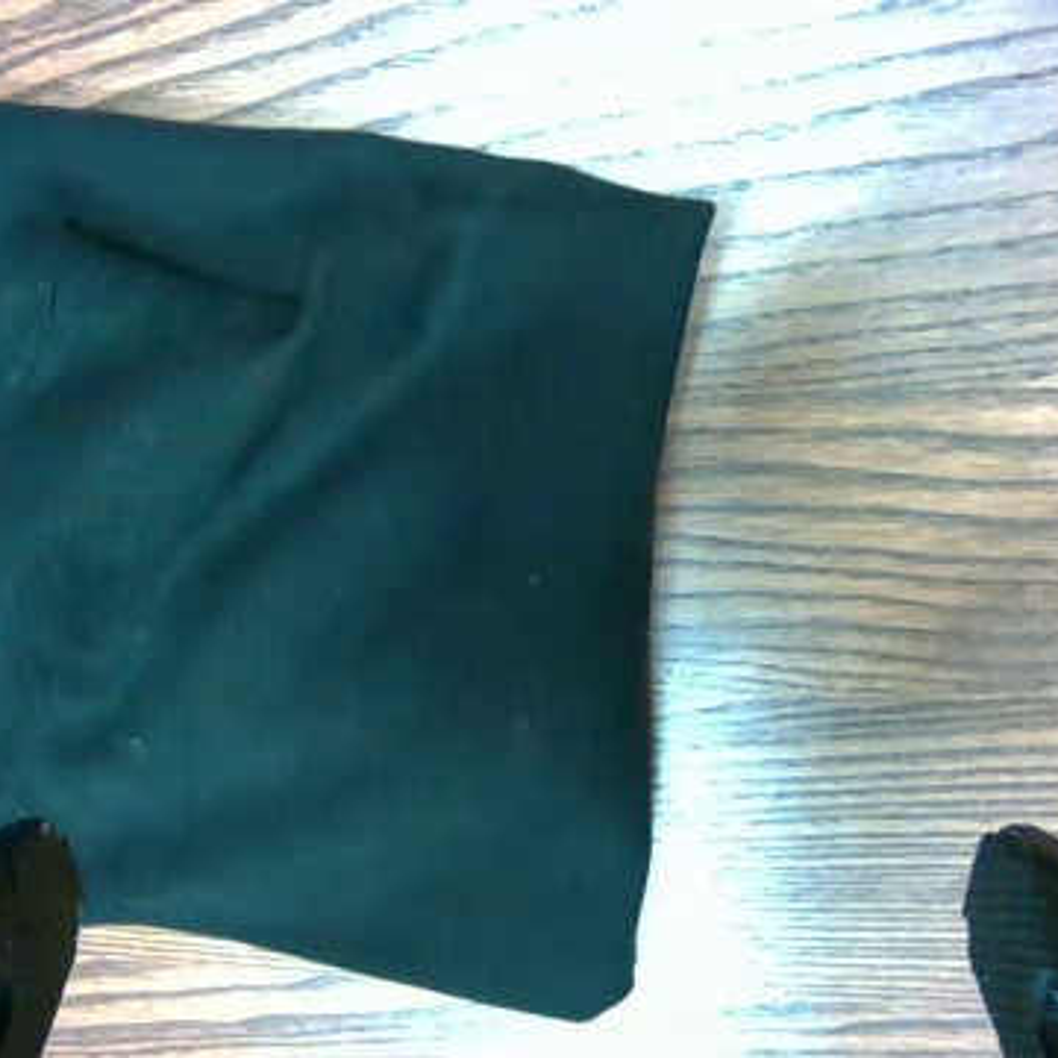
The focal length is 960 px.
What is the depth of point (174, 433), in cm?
21.6
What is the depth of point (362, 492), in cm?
21.8
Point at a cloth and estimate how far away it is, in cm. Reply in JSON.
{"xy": [127, 424], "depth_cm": 21.8}
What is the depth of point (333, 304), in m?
0.210
